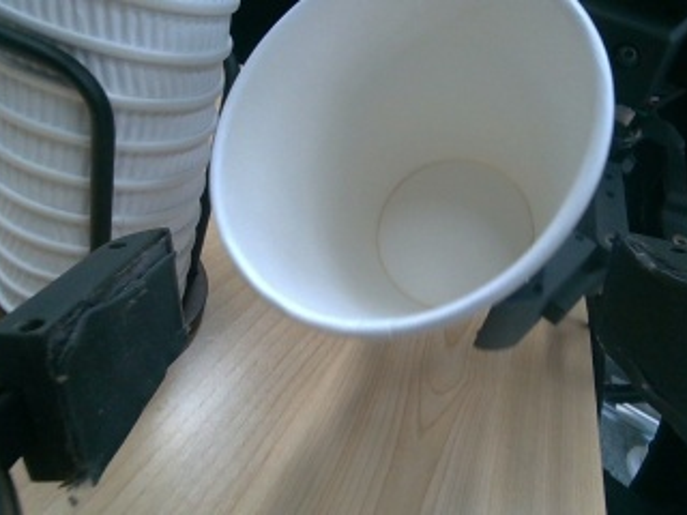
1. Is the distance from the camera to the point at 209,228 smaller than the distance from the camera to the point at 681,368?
No
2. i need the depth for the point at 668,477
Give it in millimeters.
About 356 millimeters from the camera.
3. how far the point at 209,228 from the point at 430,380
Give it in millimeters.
Looks like 165 millimeters.
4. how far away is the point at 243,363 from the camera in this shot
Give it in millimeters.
Maybe 228 millimeters.
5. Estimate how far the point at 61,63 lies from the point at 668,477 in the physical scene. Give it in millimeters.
Somewhere around 463 millimeters.
